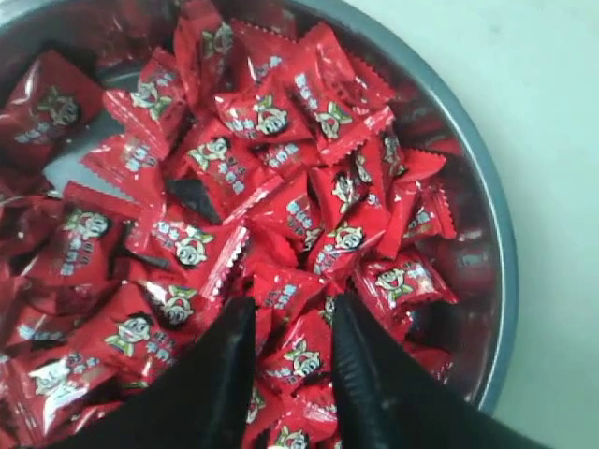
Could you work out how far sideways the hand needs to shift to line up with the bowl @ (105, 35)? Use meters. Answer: Lining my fingers up with the bowl @ (105, 35) takes a sideways move of 0.067 meters to the left.
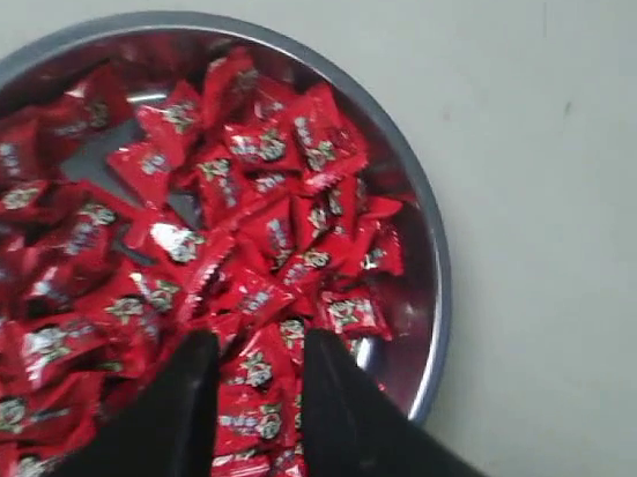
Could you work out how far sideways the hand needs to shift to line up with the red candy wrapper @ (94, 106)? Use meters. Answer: Lining my fingers up with the red candy wrapper @ (94, 106) takes a sideways move of 0.071 meters to the left.
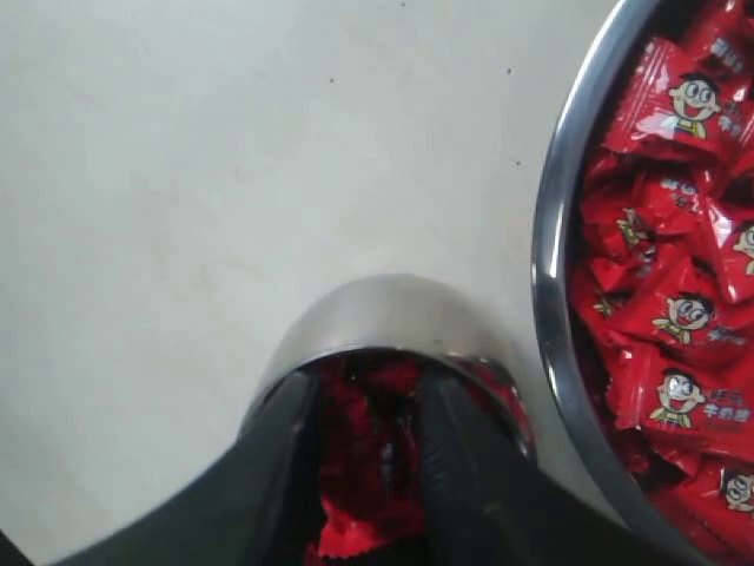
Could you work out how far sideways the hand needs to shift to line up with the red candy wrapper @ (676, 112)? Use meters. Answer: Lining my fingers up with the red candy wrapper @ (676, 112) takes a sideways move of 0.079 meters to the right.
